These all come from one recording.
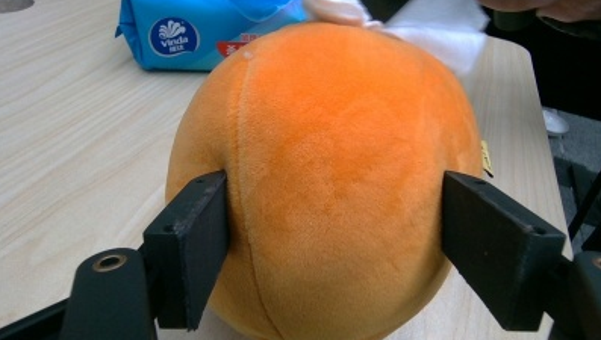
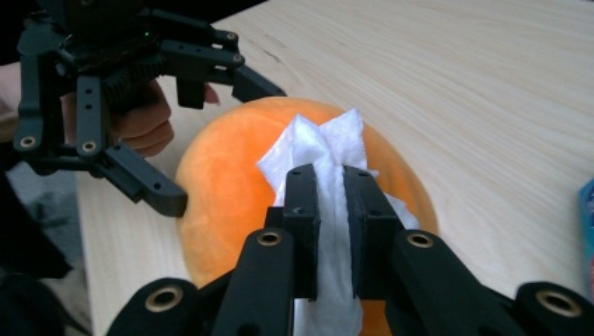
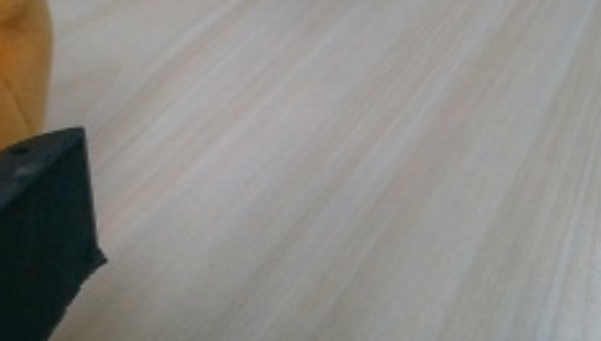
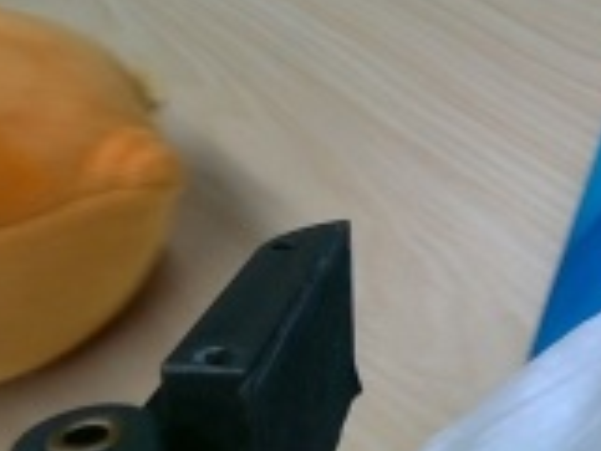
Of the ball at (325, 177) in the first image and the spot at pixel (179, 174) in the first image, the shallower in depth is the ball at (325, 177) in the first image.
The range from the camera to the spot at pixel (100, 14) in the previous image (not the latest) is 21.5 centimeters.
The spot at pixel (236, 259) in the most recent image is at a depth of 27.9 centimeters.
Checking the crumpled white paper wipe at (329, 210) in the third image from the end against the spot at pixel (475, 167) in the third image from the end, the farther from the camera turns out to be the spot at pixel (475, 167) in the third image from the end.
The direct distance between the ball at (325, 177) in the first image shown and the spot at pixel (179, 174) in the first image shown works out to 4.7 centimeters.
